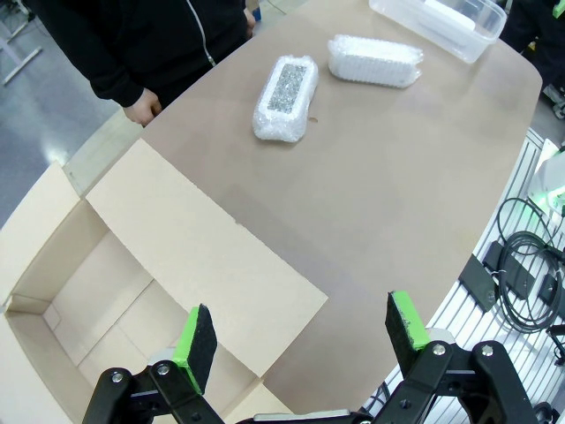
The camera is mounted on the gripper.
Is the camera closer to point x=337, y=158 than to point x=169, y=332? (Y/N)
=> N
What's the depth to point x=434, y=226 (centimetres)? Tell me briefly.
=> Around 47.9 centimeters.
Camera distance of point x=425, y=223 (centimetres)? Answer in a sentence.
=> It's 48.1 centimeters away.
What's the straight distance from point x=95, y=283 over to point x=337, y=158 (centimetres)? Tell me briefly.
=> Straight line: 46.0 centimeters.
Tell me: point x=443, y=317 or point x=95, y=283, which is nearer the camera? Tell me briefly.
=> Point x=95, y=283, I think.
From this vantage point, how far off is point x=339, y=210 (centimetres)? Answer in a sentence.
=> It's roughly 49.4 centimeters from the lens.
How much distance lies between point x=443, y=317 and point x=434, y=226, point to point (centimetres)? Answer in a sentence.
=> My estimate is 22.2 centimeters.
